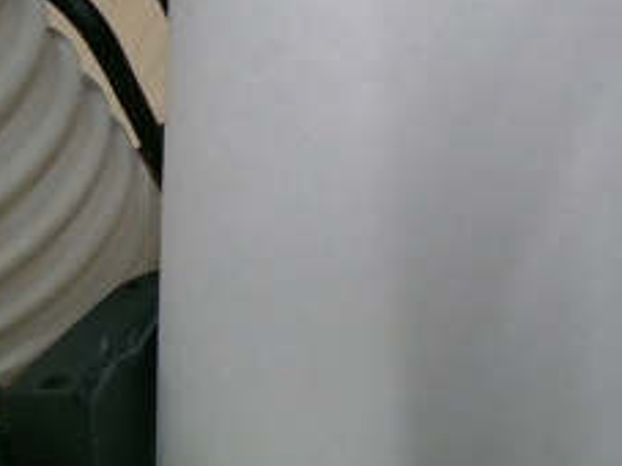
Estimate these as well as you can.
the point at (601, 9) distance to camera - 5 centimeters.
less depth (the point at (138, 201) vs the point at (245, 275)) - The point at (245, 275).
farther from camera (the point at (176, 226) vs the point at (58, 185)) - The point at (58, 185).
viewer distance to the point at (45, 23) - 13 centimeters.
